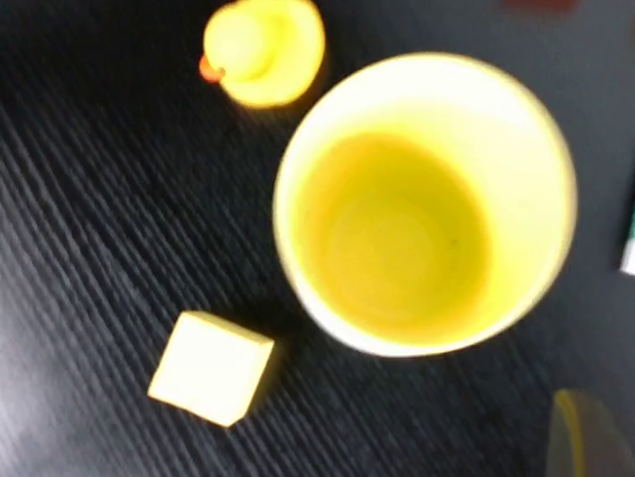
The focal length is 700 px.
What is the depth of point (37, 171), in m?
0.325
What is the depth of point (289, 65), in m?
0.304
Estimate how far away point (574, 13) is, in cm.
32.3
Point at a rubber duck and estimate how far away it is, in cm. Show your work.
Location: (266, 38)
Endpoints: (204, 40), (323, 57)
Size in pixels = √((323 - 204)² + (57 - 40)²) = 120 px
Actual size ≈ 5.4 cm
Distance from the camera = focal length · actual size / size in pixels = 700 · 5.4 / 120 = 31.5 cm
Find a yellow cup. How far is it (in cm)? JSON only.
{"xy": [425, 203], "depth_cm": 30.1}
